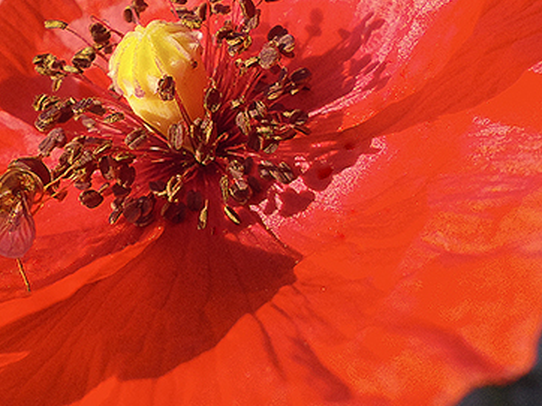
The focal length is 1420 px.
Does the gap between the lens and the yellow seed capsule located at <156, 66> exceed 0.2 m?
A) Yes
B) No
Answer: B) No
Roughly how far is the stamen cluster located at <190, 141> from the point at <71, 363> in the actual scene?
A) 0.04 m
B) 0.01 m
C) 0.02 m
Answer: C) 0.02 m
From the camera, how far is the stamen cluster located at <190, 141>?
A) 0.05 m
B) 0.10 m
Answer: B) 0.10 m
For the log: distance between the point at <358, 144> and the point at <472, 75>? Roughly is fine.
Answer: 0.01 m
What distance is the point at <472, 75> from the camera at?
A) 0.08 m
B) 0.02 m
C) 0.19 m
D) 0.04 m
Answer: A) 0.08 m
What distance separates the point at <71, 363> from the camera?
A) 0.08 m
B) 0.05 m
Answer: A) 0.08 m
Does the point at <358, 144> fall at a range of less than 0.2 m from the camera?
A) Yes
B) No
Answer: A) Yes
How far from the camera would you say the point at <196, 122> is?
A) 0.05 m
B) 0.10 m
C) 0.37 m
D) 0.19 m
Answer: B) 0.10 m
